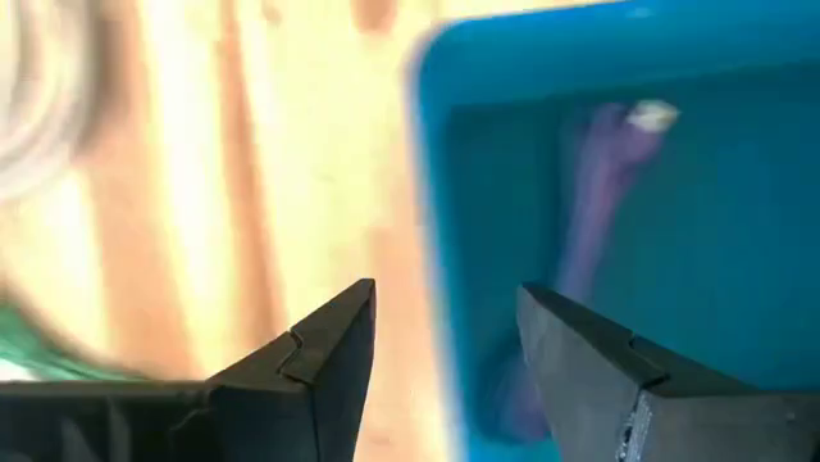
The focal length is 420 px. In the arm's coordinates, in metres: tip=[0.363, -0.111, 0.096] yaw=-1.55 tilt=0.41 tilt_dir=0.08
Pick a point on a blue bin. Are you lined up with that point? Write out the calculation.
Blue bin: pixel (707, 281)
Spot straight below the gripper: (439, 285)
Error right in the image ≈ 0.130 m
Error up in the image ≈ 0.001 m
Image right, in the arm's axes = (cos(yaw), sin(yaw)) = (cos(-1.55), sin(-1.55)) = (0.021, -1.000)
Image up, in the arm's axes = (-sin(yaw), cos(yaw)) = (1.000, 0.021)
Move = error right × image right + error up × image up = 0.130 × (0.021, -1.000) + 0.001 × (1.000, 0.021) = (0.004, -0.130) m
Goal = tip + move = (0.363, -0.111) + (0.004, -0.130) = (0.367, -0.241) m
Distance to move = √(0.004² + (-0.130)²) = 0.130 m
Lined up (within 0.02 m)? 0.130 ≥ 0.02, so no
